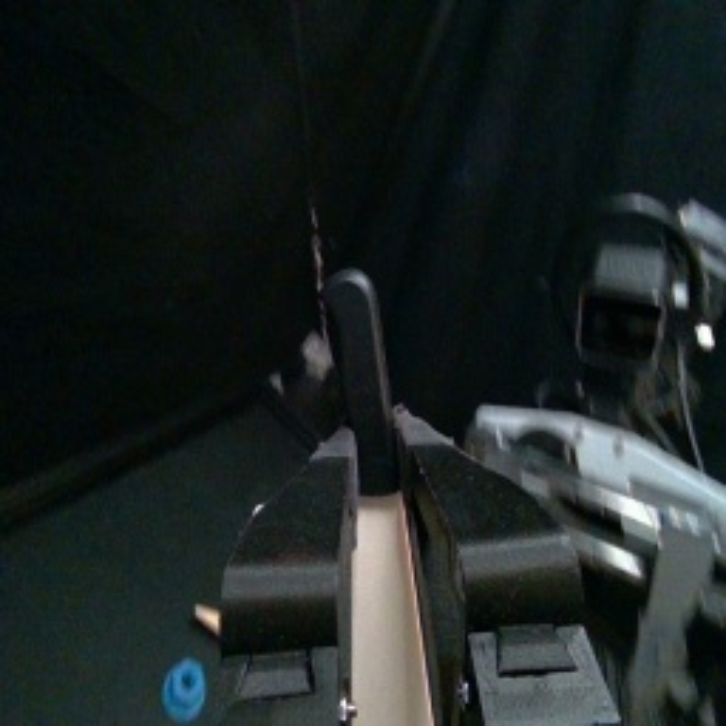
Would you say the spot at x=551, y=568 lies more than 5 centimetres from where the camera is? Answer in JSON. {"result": true}
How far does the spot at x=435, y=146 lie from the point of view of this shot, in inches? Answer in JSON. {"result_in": 32.6}
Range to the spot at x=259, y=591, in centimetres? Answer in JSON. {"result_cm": 7.1}
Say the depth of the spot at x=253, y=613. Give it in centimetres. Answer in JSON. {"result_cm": 7.0}
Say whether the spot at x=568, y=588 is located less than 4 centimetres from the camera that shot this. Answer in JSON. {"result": false}
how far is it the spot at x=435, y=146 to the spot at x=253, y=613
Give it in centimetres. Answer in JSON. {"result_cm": 84.5}
